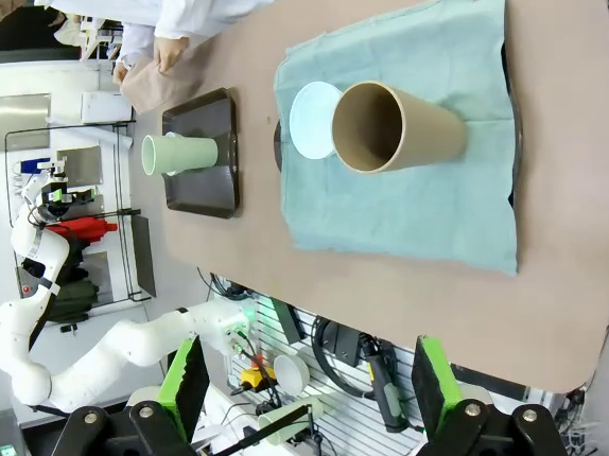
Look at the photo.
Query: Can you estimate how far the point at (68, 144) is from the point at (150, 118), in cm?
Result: 106cm
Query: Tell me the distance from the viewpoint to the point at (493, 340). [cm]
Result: 44cm
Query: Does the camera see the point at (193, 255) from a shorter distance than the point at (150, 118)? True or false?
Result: true
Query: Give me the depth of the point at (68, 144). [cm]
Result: 354cm
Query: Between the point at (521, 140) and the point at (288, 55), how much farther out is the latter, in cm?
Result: 28cm
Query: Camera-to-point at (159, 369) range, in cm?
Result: 423cm
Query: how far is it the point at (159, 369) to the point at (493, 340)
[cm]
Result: 456cm
